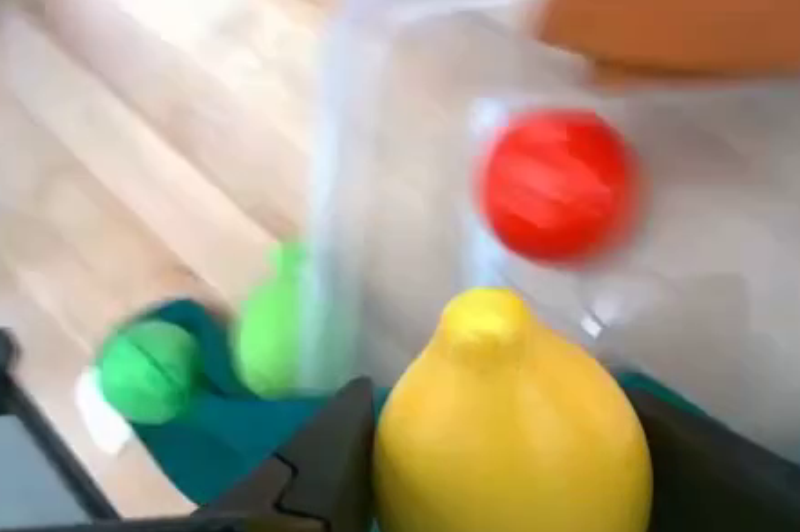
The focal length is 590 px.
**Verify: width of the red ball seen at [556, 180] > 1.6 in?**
yes

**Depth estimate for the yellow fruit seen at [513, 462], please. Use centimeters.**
Depth: 7.6 cm.

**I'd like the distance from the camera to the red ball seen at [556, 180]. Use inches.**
The red ball seen at [556, 180] sits about 7.5 in away.

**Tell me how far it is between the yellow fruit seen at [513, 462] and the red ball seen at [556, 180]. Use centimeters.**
Around 13.4 cm.

